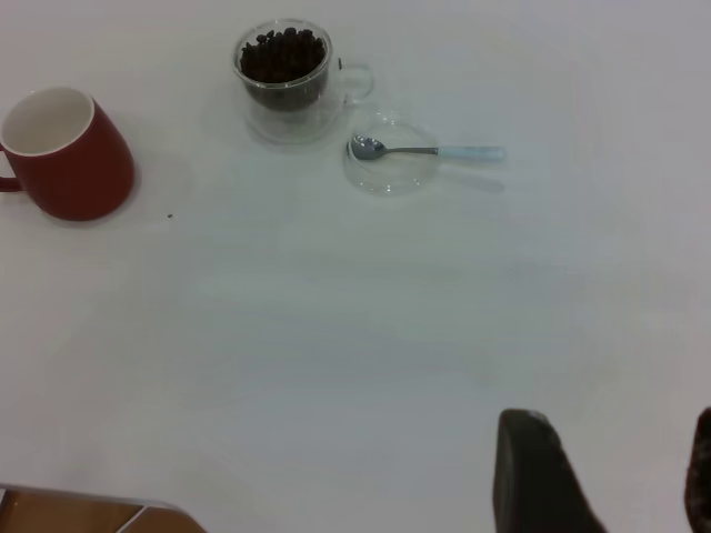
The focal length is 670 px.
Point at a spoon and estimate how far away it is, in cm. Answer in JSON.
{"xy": [367, 149], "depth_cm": 60.8}
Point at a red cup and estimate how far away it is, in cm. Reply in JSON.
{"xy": [68, 154], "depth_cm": 53.0}
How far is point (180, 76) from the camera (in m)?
0.67
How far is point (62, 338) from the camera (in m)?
0.53
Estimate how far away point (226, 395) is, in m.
0.50
